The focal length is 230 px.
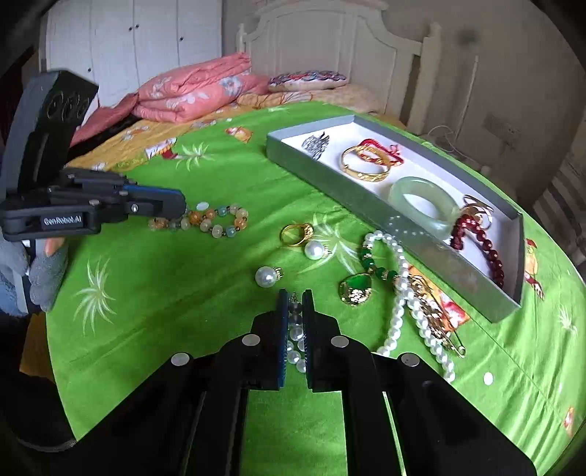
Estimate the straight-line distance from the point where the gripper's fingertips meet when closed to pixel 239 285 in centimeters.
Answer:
4.2

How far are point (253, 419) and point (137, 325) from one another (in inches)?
3.83

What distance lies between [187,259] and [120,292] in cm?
6.5

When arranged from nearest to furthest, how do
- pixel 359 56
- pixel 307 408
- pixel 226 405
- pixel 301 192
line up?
pixel 226 405
pixel 307 408
pixel 301 192
pixel 359 56

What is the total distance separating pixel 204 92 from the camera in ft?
2.692

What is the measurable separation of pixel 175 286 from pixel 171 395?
105 millimetres

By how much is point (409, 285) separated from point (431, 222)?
0.219 feet

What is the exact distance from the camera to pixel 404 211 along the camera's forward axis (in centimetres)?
17.8

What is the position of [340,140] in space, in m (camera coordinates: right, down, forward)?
(0.063, -0.141, 0.288)

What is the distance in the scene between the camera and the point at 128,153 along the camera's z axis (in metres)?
0.667

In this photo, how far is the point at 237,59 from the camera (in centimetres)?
90.3

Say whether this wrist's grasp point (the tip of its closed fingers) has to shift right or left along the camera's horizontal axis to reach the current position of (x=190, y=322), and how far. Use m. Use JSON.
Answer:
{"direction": "left", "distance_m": 0.067}

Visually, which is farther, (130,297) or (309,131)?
(309,131)

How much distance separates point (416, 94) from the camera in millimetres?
736

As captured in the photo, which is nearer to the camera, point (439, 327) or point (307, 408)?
point (307, 408)

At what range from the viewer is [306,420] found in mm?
92

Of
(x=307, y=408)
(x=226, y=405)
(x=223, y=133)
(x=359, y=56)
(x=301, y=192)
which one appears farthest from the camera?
(x=359, y=56)

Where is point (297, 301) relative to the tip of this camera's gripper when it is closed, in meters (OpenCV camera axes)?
(0.000, 0.000, 0.008)

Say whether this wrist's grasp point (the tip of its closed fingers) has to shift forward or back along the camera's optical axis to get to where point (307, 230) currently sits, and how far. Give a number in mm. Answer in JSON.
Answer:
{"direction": "forward", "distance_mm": 40}

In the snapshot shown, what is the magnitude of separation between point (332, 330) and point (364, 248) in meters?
0.091

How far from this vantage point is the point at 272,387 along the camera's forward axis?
6.6cm

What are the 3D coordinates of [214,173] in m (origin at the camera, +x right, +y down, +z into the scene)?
(-0.089, -0.077, 0.233)

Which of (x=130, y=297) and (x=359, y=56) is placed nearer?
(x=130, y=297)

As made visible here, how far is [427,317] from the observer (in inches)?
4.93

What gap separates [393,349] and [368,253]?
2.79 inches

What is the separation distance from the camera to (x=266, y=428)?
0.287 feet

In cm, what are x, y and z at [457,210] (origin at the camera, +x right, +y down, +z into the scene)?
(16.0, -3.1, 17.7)
